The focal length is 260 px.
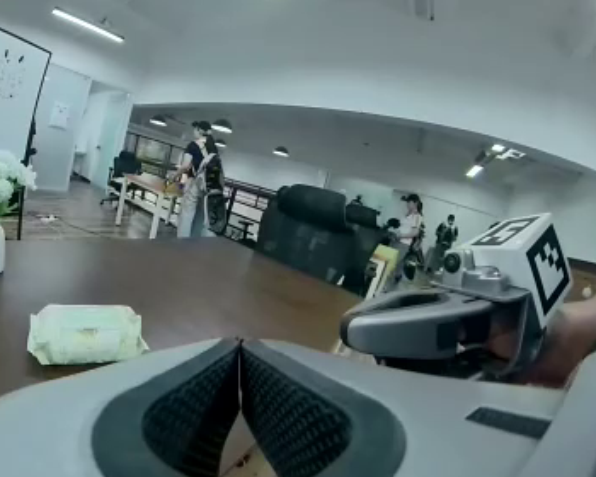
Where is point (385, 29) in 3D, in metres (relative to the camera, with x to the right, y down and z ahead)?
(1.140, -2.342, 2.452)

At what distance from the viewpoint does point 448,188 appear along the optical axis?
4.15m

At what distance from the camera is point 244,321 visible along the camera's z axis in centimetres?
62.3

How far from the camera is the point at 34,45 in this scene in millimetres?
906

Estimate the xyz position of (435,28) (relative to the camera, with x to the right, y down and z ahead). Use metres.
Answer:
(1.670, -2.252, 2.283)

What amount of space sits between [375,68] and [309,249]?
8.243 ft

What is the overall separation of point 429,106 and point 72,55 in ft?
18.80

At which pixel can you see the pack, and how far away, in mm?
[84,333], 293 mm

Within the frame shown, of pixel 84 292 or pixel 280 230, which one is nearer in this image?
pixel 84 292

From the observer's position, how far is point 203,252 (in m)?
1.00

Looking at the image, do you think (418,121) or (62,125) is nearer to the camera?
(418,121)

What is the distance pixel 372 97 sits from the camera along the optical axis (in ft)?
8.68

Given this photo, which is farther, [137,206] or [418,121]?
[137,206]

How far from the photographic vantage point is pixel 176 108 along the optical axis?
389.5cm

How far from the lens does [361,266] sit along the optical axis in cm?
234.5

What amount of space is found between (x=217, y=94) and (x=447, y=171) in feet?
12.82

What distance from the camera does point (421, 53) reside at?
7.855 feet

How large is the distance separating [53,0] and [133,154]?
3.19 m
